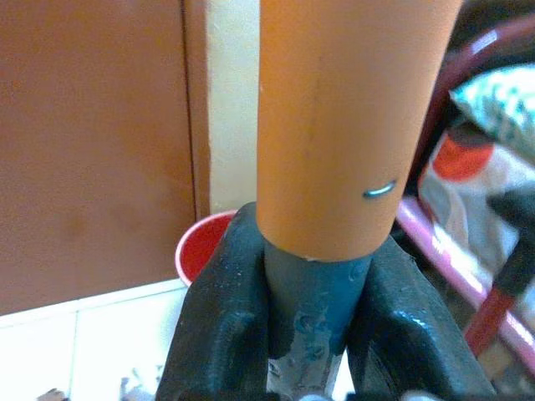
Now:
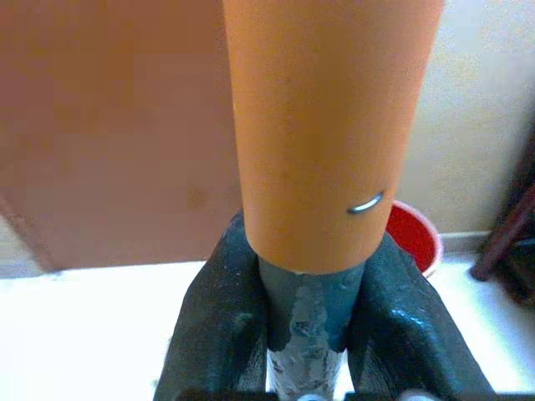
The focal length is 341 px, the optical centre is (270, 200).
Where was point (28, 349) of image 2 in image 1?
out of view
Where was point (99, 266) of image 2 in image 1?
out of view
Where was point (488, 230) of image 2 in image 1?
hidden
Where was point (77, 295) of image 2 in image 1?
out of view
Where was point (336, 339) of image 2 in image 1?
on the gripper
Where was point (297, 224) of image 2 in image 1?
moved
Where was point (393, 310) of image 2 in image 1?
on the gripper
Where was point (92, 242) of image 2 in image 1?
out of view
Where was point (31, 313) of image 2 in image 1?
out of view
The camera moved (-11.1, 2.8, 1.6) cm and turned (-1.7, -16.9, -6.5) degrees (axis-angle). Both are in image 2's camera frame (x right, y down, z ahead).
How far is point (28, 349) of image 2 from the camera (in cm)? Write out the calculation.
Same point in image 1: out of view, so can't triangulate
Estimated depth ≈ 83.2 cm
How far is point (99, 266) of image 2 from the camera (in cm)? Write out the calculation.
Same point in image 1: out of view, so can't triangulate
Estimated depth ≈ 95.9 cm
